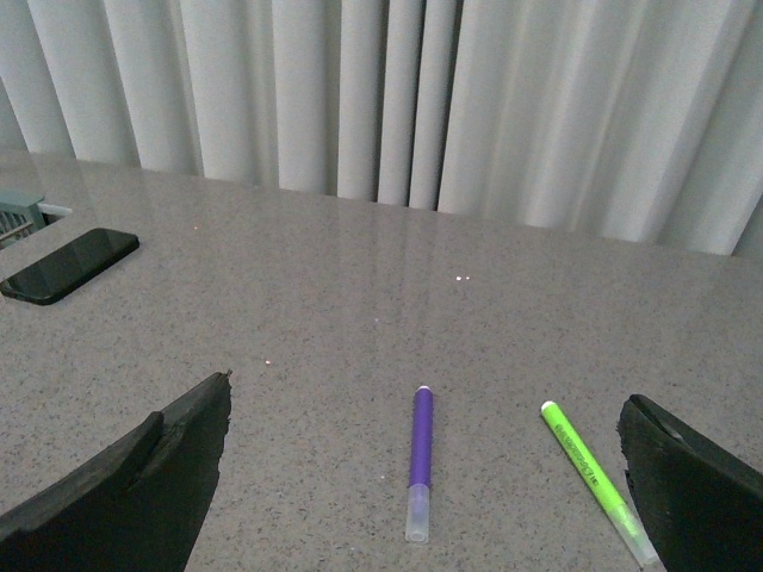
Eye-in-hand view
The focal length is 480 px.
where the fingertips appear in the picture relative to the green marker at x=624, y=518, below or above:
above
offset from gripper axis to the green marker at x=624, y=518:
15 centimeters right and 22 centimeters down
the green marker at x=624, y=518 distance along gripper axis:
12 centimeters
